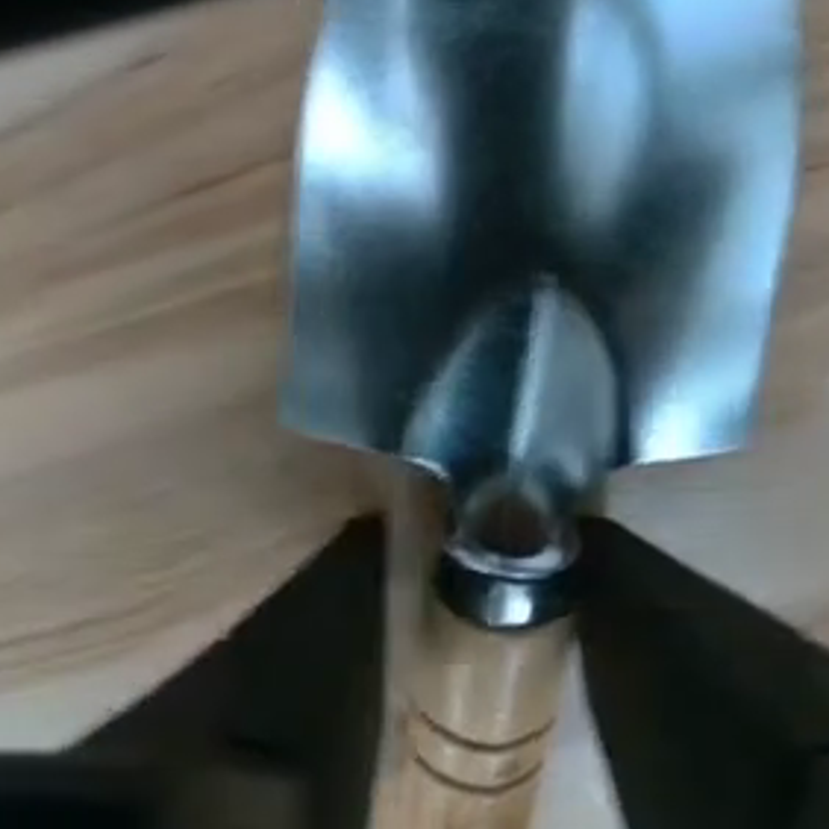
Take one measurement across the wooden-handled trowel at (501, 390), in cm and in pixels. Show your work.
True size ≈ 4.8 cm
Edge pixels: (290, 376), (750, 408)
Size in pixels = √((750 - 290)² + (408 - 376)²) = 461 px
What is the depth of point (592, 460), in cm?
9.4
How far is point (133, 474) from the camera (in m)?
0.11
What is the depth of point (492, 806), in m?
0.11
